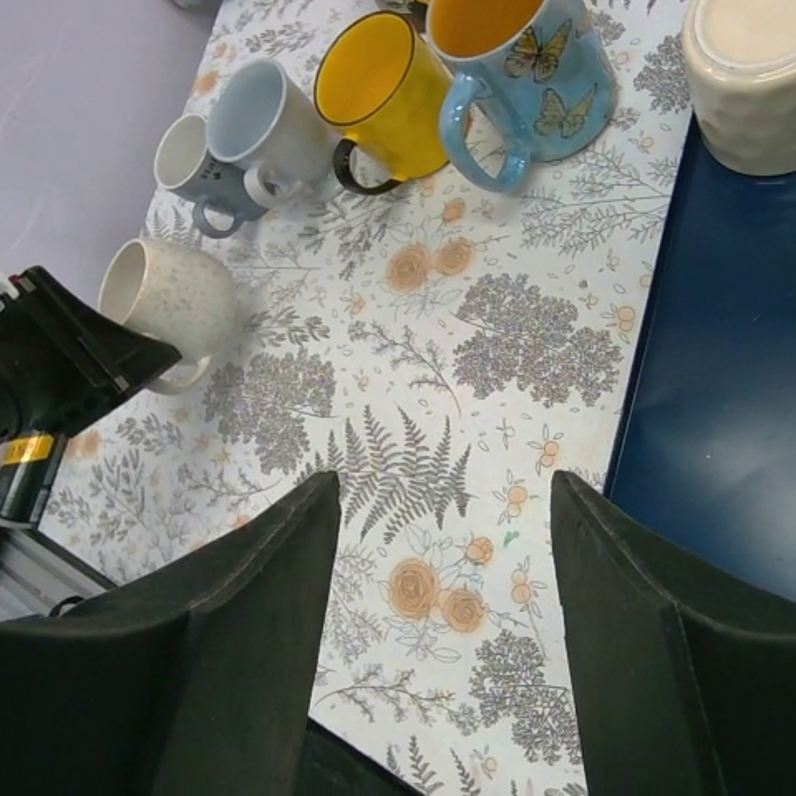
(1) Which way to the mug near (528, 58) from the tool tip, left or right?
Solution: Right
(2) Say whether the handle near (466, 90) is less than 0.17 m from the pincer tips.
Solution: No
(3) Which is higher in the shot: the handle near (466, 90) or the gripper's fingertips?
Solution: The handle near (466, 90)
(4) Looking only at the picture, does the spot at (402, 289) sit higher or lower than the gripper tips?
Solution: Higher
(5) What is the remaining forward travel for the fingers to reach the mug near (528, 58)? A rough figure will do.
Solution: 30 cm
